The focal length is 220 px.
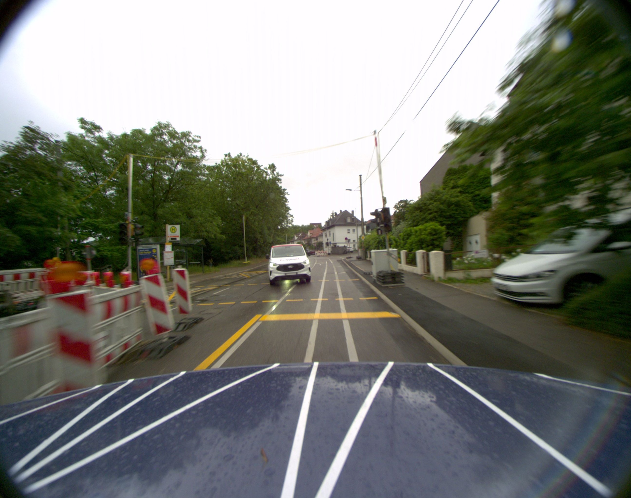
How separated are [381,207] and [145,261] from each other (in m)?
13.7

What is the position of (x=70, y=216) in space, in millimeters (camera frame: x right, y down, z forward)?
(-10938, -1561, 9859)

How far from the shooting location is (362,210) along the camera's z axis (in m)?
24.6

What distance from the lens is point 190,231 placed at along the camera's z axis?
18.3 meters

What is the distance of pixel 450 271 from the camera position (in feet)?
32.6

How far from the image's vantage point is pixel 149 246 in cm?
1314

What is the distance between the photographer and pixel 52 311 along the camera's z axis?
17.9 ft

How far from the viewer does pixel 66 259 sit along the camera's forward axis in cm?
1245

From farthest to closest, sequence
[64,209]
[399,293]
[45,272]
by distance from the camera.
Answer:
1. [64,209]
2. [45,272]
3. [399,293]

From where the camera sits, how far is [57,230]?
33.1 ft

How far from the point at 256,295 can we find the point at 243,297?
49 centimetres

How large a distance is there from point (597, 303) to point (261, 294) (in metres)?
8.67

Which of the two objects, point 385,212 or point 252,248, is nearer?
point 385,212

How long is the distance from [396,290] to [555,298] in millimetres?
4293

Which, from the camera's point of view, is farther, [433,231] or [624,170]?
[433,231]

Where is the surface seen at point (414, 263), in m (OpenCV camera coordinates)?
(4.89, 0.60, 11.03)

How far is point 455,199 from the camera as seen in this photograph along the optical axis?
54.0 ft

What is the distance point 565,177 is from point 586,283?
2.63 metres

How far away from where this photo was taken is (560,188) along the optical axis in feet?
9.21

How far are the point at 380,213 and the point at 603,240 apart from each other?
5.67 metres

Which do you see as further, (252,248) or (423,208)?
(252,248)

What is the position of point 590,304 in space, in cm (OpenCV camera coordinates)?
(432, 83, 350)

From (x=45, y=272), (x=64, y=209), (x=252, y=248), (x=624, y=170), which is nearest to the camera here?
(x=624, y=170)
